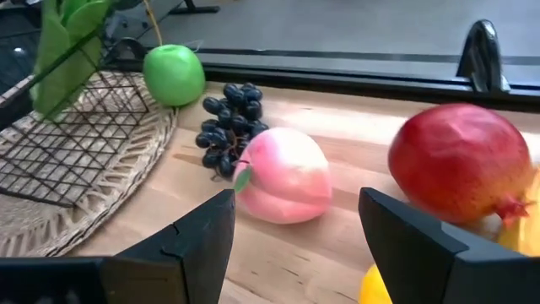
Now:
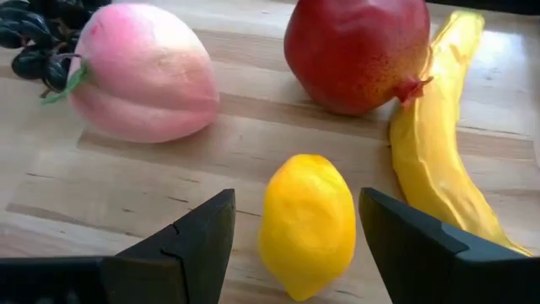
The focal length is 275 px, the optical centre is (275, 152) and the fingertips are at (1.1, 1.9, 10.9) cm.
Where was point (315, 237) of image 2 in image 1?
out of view
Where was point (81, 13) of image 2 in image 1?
[245, 127]
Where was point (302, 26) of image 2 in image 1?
[402, 150]
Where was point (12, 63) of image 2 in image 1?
[202, 158]
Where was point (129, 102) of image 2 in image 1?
[272, 196]
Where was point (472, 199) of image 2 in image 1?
out of view
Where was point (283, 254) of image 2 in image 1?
out of view
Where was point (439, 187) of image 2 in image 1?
out of view
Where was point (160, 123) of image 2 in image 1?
[289, 211]
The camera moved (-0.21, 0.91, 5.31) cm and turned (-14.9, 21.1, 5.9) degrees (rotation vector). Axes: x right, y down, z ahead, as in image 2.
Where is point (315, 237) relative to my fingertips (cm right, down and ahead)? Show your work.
In image 1: out of view, so can't triangulate
Depth by eye ≈ 12.0 cm
Right of the camera = (x − centre x) × depth / focal length = (315 − 275) × 12.0 / 275 = 1.7 cm
Down from the camera = (y − centre y) × depth / focal length = (237 − 152) × 12.0 / 275 = 3.7 cm
Offset = (right, down, depth) − fingertips = (1.7, 3.7, 12.0) − (1.1, 1.9, 10.9) = (0.6, 1.8, 1.1) cm
Between the fingers? no
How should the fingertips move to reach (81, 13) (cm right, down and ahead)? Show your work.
In image 1: (245, 127)
Lens distortion: small, but there's too little parallax to triangulate reliably
Depth by eye ≈ 18.5 cm
Right of the camera ≈ -13.3 cm
Down from the camera ≈ -9.5 cm
Offset = (right, down, depth) − fingertips = (-13.3, -9.5, 18.5) − (1.1, 1.9, 10.9) = (-14.4, -11.4, 7.6) cm
Between the fingers? no
